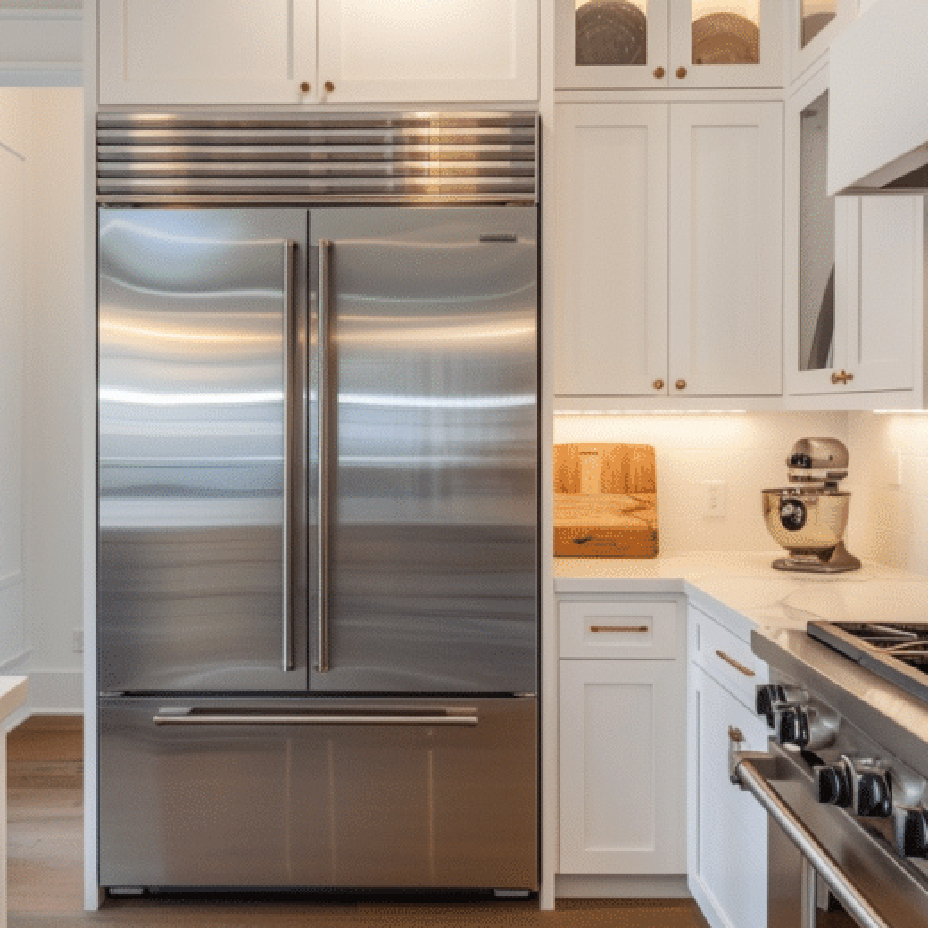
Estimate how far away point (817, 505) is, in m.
3.12
